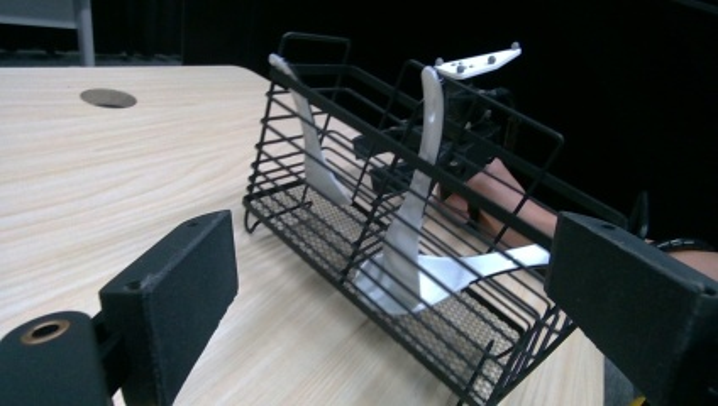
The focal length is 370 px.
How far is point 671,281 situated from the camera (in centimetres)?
6.3

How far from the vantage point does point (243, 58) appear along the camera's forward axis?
59.84 inches

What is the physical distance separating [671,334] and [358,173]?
36.8 cm

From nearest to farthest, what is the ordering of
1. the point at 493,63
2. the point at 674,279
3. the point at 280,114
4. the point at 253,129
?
the point at 674,279
the point at 493,63
the point at 253,129
the point at 280,114

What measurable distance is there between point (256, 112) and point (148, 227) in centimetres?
25.1

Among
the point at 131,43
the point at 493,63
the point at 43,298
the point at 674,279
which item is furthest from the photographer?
the point at 131,43

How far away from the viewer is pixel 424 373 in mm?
227

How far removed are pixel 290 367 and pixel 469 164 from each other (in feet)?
0.640

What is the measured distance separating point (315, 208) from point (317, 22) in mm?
1282

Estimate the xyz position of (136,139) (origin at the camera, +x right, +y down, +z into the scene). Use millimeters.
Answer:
(-206, -59, 338)

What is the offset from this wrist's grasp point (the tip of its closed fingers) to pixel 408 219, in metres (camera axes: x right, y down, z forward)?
(0.015, 0.000, 0.070)

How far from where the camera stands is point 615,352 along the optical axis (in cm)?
7.5

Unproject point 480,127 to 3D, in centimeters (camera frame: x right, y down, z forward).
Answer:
(10.8, -6.7, 32.7)

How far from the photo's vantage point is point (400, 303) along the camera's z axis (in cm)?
20.5

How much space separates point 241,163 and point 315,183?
0.125 metres

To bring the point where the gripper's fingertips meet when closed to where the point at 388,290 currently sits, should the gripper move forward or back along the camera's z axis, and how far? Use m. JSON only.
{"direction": "forward", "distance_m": 0.094}

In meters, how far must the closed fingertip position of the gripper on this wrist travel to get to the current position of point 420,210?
0.071

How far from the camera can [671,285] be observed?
63 mm

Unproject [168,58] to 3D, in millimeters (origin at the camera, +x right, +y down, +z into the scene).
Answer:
(-1179, -899, 2262)

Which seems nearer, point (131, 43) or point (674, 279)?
point (674, 279)

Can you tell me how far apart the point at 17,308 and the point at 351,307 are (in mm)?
182

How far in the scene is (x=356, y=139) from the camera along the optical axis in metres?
0.378

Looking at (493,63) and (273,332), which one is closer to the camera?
(273,332)

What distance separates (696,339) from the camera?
60mm

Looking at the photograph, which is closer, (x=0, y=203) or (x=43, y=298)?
(x=43, y=298)

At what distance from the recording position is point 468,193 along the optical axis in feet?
0.519

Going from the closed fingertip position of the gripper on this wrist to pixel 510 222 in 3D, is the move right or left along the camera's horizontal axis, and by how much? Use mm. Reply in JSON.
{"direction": "right", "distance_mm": 53}
